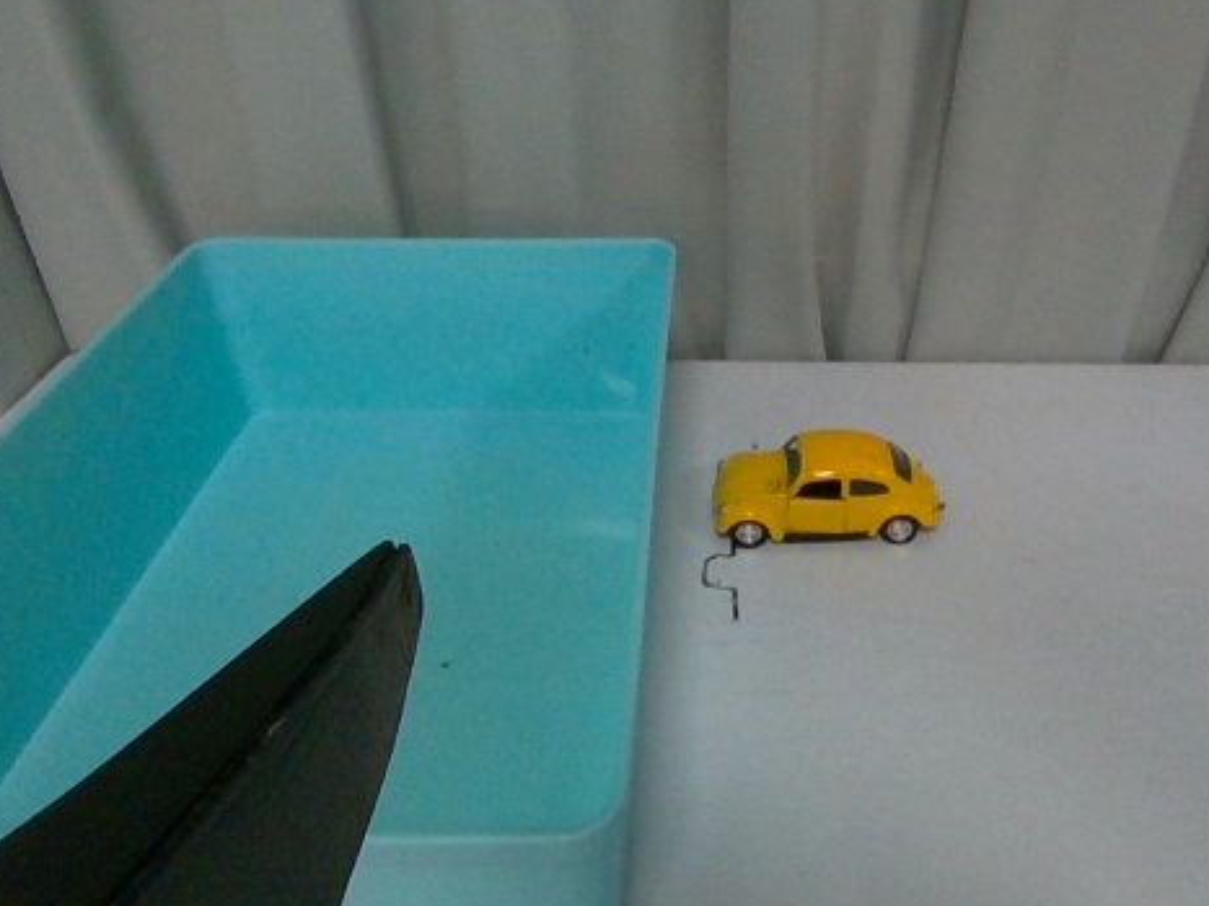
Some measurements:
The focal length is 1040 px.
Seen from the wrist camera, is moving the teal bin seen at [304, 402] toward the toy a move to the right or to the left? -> right
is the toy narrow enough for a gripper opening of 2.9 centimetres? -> no
